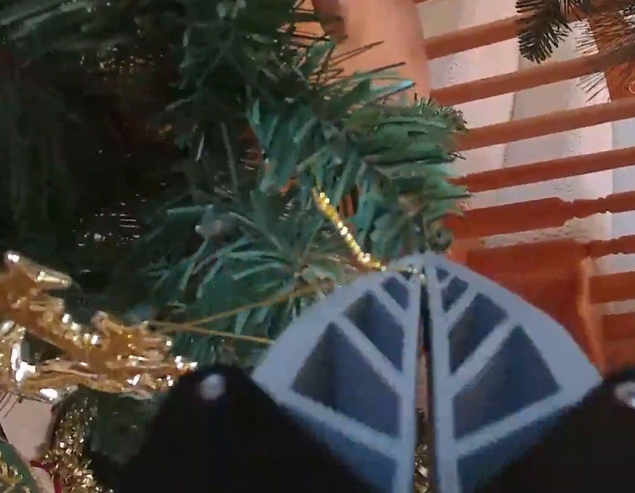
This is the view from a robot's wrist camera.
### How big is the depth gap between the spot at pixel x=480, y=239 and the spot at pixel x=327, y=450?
94.3 centimetres

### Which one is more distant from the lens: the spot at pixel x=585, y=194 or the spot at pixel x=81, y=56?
The spot at pixel x=585, y=194

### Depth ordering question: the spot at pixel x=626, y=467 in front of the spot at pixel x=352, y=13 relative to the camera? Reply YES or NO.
YES

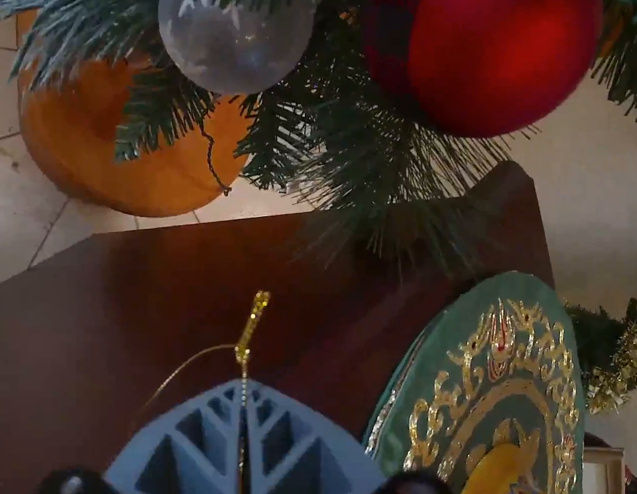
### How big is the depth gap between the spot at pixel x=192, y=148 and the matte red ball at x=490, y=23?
51.7 centimetres

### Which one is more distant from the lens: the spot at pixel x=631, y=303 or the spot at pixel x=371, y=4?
The spot at pixel x=631, y=303

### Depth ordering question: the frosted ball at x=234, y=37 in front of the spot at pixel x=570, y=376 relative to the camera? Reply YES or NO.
YES

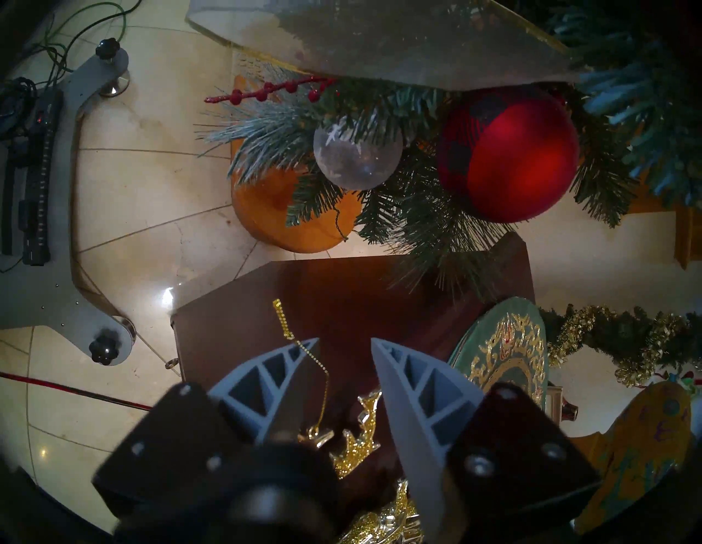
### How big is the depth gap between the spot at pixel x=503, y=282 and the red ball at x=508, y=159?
9.1 centimetres

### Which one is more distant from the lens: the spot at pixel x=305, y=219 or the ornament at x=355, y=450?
The spot at pixel x=305, y=219

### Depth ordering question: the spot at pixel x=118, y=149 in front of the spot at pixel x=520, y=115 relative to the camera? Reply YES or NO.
NO

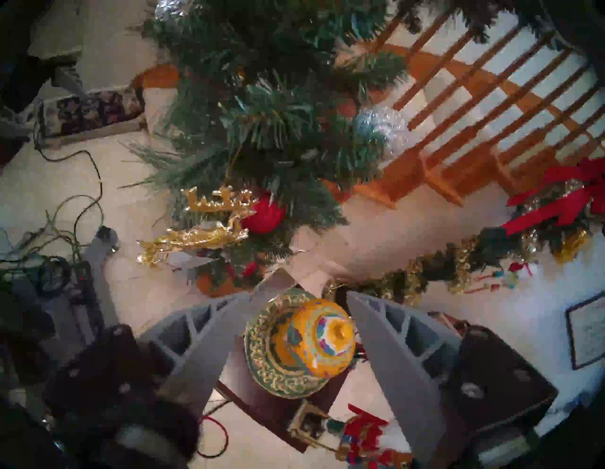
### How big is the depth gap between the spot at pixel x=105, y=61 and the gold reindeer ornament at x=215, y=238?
77.2 centimetres

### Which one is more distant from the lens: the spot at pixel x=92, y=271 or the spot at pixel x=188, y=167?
The spot at pixel x=92, y=271

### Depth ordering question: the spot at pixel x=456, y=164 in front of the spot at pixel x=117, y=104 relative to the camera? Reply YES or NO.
YES

